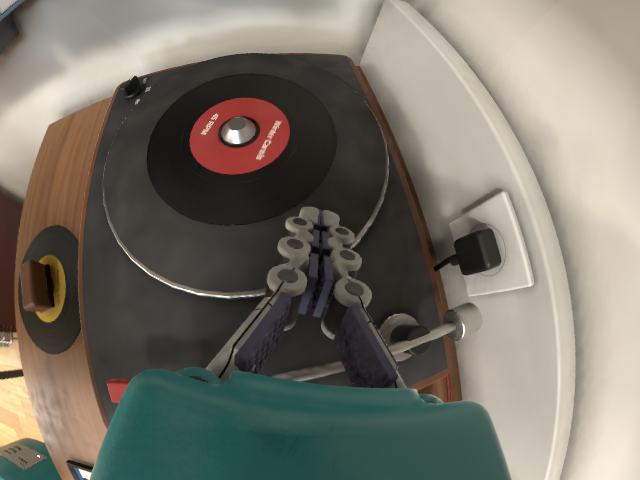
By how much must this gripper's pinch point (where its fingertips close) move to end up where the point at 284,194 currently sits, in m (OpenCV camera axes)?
(-0.025, -0.032, 0.037)

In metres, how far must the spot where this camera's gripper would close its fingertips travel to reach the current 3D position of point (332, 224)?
0.014

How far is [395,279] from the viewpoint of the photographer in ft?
0.672

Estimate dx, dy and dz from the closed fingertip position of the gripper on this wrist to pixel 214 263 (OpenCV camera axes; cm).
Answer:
(-7.2, 1.9, 1.5)

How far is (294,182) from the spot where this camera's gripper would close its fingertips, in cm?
6.2

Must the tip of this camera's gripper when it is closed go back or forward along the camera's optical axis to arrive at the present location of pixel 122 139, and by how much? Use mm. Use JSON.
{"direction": "forward", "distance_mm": 26}

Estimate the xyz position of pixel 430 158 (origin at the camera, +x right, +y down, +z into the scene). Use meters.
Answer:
(0.131, -0.096, 0.264)

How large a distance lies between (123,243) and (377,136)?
244 mm

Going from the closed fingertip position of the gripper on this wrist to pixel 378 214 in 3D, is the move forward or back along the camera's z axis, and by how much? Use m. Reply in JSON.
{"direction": "forward", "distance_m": 0.069}

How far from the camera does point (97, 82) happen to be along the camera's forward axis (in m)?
0.251

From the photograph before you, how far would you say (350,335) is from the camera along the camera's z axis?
0.084 meters

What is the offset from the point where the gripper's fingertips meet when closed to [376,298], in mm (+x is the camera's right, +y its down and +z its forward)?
(49, 50, 48)

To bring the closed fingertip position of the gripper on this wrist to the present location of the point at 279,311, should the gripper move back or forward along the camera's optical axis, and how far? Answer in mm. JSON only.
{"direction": "back", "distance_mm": 74}

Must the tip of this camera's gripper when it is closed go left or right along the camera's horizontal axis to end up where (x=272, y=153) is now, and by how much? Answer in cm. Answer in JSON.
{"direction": "left", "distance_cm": 3.7}

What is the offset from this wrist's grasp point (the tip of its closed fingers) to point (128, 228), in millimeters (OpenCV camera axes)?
(-150, -7, 8)

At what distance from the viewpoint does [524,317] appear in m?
0.161

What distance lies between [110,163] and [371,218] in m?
0.246

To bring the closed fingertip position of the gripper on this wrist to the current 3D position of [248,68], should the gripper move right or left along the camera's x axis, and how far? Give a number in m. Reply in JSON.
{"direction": "left", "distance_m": 0.077}

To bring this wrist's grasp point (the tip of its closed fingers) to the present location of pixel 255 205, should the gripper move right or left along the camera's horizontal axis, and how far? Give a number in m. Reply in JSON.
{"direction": "left", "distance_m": 0.046}

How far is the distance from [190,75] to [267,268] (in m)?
0.233
